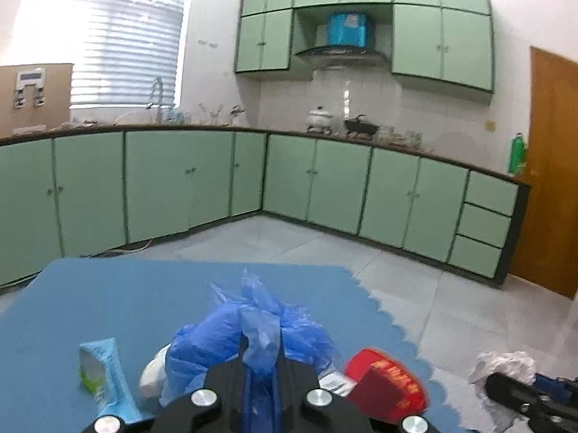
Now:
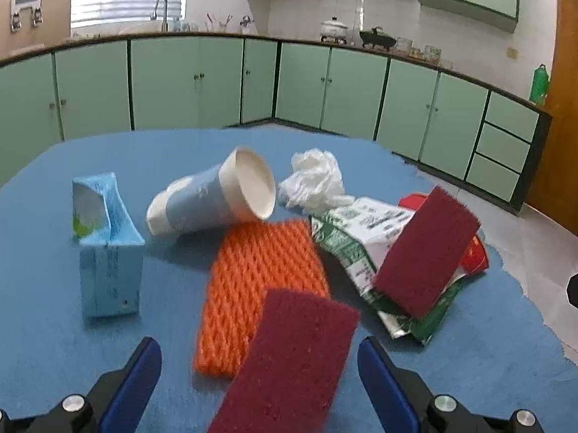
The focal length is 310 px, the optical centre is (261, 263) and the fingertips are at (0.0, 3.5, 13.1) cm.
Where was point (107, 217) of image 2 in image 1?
[110, 384]
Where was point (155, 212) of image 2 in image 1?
[149, 381]
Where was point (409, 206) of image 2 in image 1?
[353, 375]
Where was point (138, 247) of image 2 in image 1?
[137, 422]
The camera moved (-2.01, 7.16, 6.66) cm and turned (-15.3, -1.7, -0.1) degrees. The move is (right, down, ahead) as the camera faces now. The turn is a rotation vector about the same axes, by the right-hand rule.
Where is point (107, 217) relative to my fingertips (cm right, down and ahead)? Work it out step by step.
In image 1: (110, 384)
Lens distortion: too large to triangulate
Depth: about 17.4 cm
Right of the camera: about -9.6 cm
Down from the camera: about -2.8 cm
From the fingertips = (right, down, depth) - fingertips = (-9.6, -2.8, 17.4) - (0.0, 3.5, 13.1) = (-9.6, -6.3, 4.3) cm
Between the fingers? no
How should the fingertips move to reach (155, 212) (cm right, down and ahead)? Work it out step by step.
In image 1: (149, 381)
Lens distortion: too large to triangulate
Depth: about 20.6 cm
Right of the camera: about -7.4 cm
Down from the camera: about -3.5 cm
From the fingertips = (right, down, depth) - fingertips = (-7.4, -3.5, 20.6) - (0.0, 3.5, 13.1) = (-7.4, -7.0, 7.5) cm
Between the fingers? no
